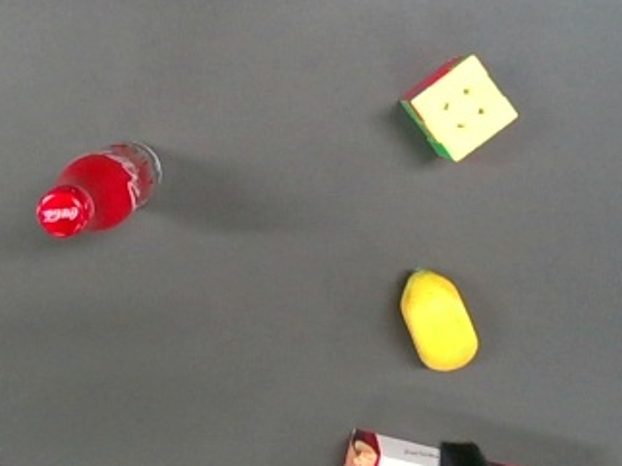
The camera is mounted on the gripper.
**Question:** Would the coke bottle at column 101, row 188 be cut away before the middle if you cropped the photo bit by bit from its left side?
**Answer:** yes

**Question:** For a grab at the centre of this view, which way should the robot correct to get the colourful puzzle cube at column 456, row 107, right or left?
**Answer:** right

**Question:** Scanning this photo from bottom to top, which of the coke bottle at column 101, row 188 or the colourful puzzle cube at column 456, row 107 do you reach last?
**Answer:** the colourful puzzle cube

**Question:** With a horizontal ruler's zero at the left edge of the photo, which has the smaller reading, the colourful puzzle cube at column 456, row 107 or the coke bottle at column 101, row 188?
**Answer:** the coke bottle

